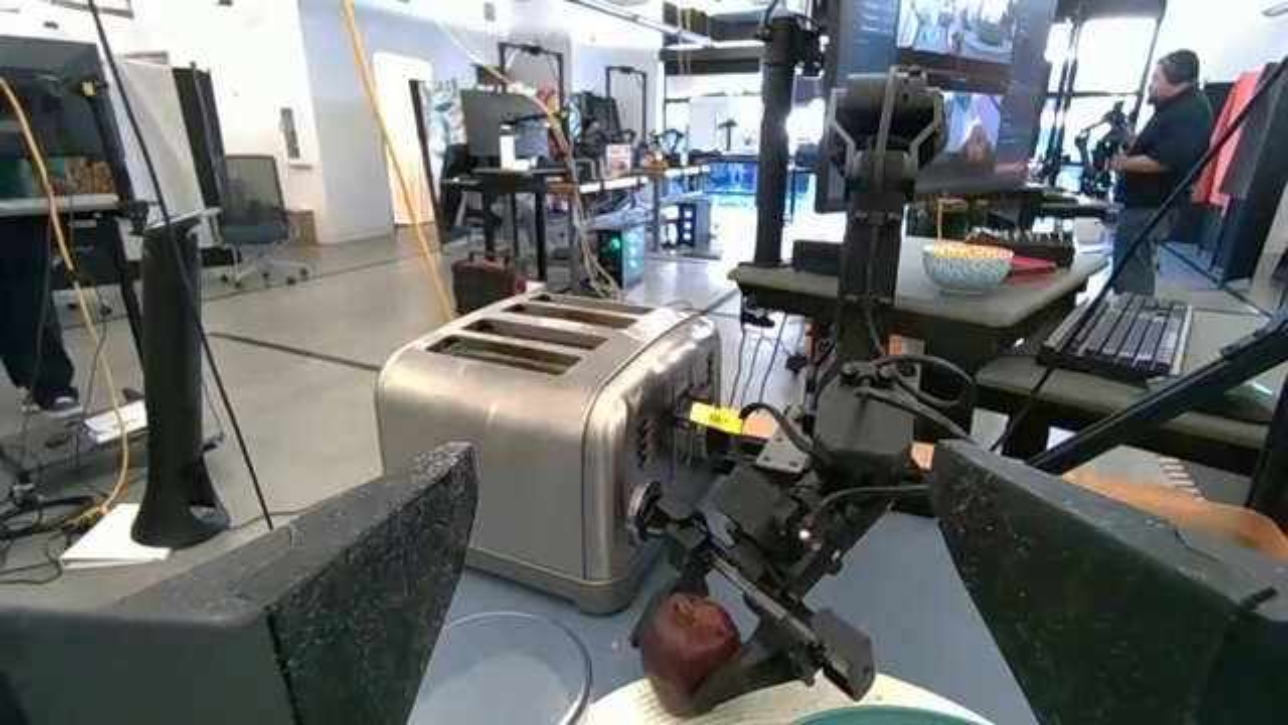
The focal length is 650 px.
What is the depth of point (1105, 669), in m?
0.07
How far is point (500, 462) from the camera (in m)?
0.54
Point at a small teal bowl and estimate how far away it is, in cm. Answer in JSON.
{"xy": [969, 268], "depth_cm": 99.6}
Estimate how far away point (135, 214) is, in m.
2.53
